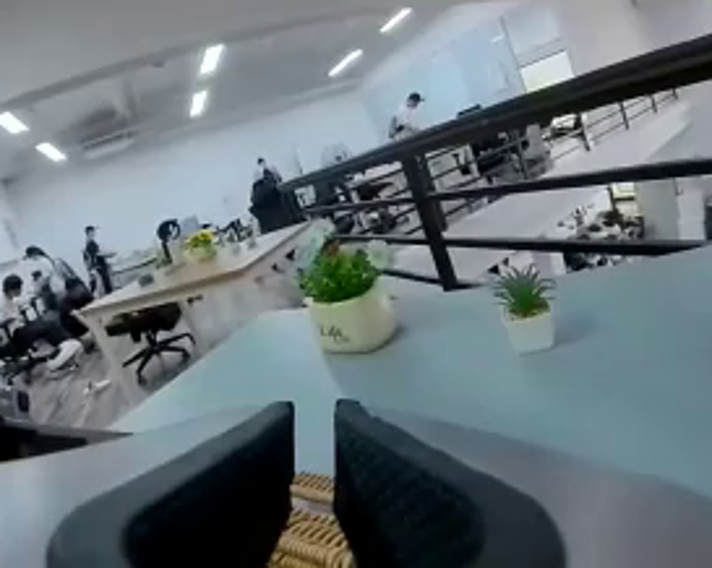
Operator: Is pixel (x=163, y=121) nearer the camera than pixel (x=69, y=3) is? Reply YES or NO.
Robot: NO
Operator: Depth-wise, pixel (x=53, y=37) or pixel (x=189, y=152): which comes first?
Robot: Pixel (x=53, y=37) is nearer the lens.
Operator: Tell me how far into the scene pixel (x=79, y=3) sits, measured from the camera. [m]
Robot: It's 1.73 m away.
Operator: Which one is less deep in the scene, pixel (x=118, y=212) or pixel (x=608, y=373)?
Robot: It's pixel (x=608, y=373).
